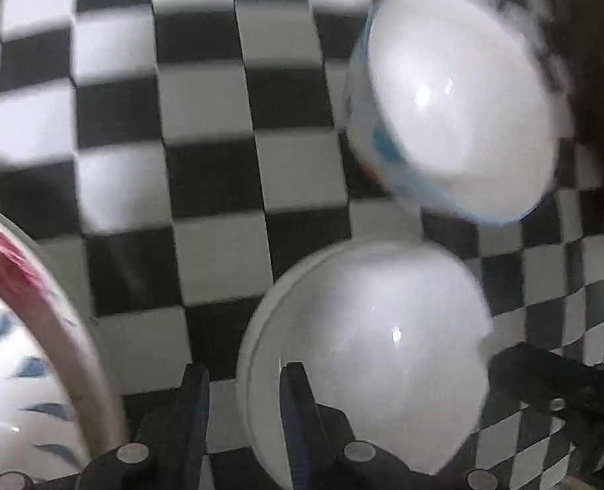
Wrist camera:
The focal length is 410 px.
What is the depth value of the spot at pixel (462, 154)? Tell me briefly.
Estimated at 234 mm.
Not the pixel distance, the real one: how far is the spot at pixel (53, 188) from the spot at pixel (6, 210)? Tell me briefly.
roughly 26 mm
How far from the camera would you say the spot at pixel (53, 188) is? Answer in a sentence.
It's about 159 mm away.
what depth is the spot at pixel (260, 421) at
Tell me briefly.
135 mm or so.
Camera-to-spot at pixel (6, 210) range? Tell me briefly.
150 mm or so.
Say the depth of the spot at pixel (453, 232). Tell me briefly.
About 229 mm from the camera.
Could you estimate how far the spot at pixel (367, 94) is from the camera? Answer in a sentence.
The camera is 153 mm from the spot at pixel (367, 94).
What's the length of the vector from the spot at pixel (260, 421) to the spot at pixel (453, 232)? Tell me briefly.
About 156 mm, straight-line.
